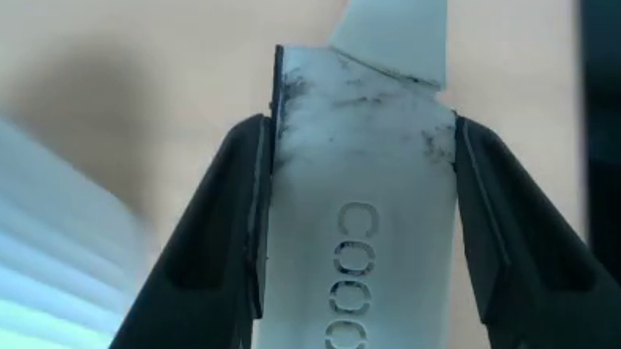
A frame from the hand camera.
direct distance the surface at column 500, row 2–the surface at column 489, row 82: 86 mm
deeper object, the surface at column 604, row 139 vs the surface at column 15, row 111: the surface at column 15, row 111
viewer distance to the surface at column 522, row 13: 460 mm
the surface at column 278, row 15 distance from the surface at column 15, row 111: 274 mm
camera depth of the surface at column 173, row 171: 458 mm
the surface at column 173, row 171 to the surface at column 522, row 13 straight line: 346 mm
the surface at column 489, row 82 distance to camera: 440 mm
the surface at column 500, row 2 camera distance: 465 mm
